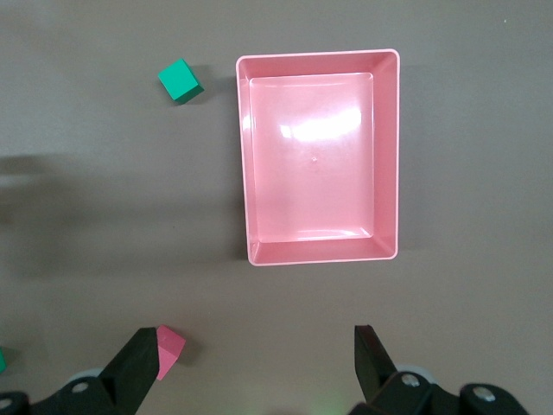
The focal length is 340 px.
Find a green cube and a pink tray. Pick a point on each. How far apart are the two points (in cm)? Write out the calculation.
Green cube: pixel (177, 78), depth ≈ 53.4 cm
Pink tray: pixel (320, 112), depth ≈ 59.5 cm
Difference in the image plane ≈ 23.9 cm
Depth difference = 59.5 - 53.4 = 6.1 cm
Straight-line distance = √(difference in the image plane² + depth difference²) = √(23.9² + 6.1²) = 24.7 cm
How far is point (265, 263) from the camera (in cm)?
54.2
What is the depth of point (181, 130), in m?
0.60
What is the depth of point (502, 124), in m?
0.60
